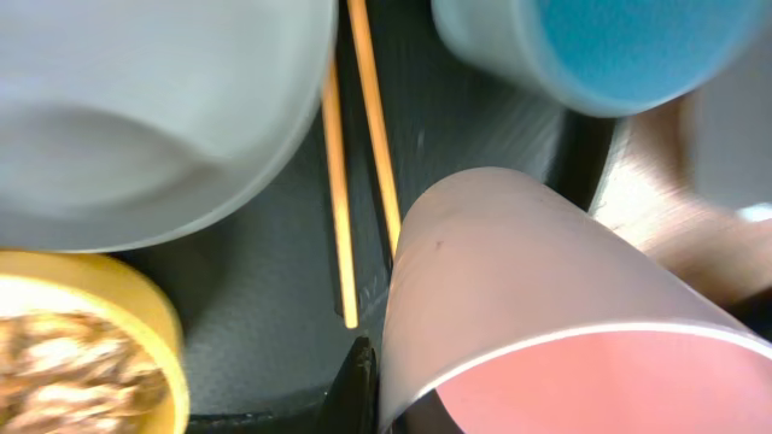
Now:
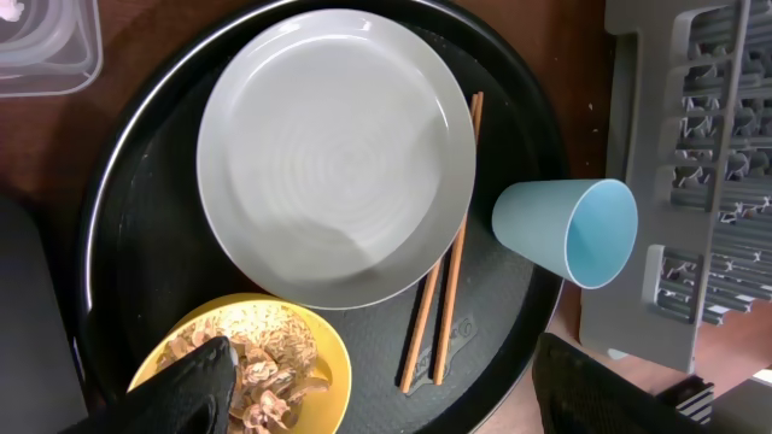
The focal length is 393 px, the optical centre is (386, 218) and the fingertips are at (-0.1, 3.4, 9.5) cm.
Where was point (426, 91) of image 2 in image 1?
out of view
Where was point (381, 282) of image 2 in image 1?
[225, 180]
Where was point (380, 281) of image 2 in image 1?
[224, 178]
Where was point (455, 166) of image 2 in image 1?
out of view
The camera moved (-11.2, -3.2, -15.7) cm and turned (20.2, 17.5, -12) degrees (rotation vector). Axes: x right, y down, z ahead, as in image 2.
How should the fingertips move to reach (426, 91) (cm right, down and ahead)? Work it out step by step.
In image 1: out of view, so can't triangulate
Depth by eye: about 27.5 cm
Right of the camera = (x - centre x) * depth / focal length = (426 - 386) * 27.5 / 393 = 2.8 cm
Down from the camera = (y - centre y) * depth / focal length = (91 - 218) * 27.5 / 393 = -8.9 cm
Offset = (right, down, depth) - fingertips = (2.8, -8.9, 27.5) - (-0.1, 3.4, 9.5) = (2.9, -12.3, 18.0) cm
If I closed now, would that point be between the fingertips? no
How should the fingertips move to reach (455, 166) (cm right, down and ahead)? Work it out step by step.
In image 1: out of view, so can't triangulate
Depth by eye: about 29.5 cm
Right of the camera = (x - centre x) * depth / focal length = (455 - 386) * 29.5 / 393 = 5.2 cm
Down from the camera = (y - centre y) * depth / focal length = (166 - 218) * 29.5 / 393 = -3.9 cm
Offset = (right, down, depth) - fingertips = (5.2, -3.9, 29.5) - (-0.1, 3.4, 9.5) = (5.3, -7.3, 20.0) cm
If I closed now, would that point be between the fingertips? no
